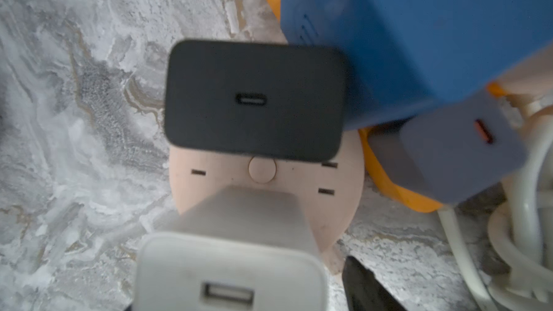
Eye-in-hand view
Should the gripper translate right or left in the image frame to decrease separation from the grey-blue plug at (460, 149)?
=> right
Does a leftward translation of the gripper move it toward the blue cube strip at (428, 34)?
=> No.
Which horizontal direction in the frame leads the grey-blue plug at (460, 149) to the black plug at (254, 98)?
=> left
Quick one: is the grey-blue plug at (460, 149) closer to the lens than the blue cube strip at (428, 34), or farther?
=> farther
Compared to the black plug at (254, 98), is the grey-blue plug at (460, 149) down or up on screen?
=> down
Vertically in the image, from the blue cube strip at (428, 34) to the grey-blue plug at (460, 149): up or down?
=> down
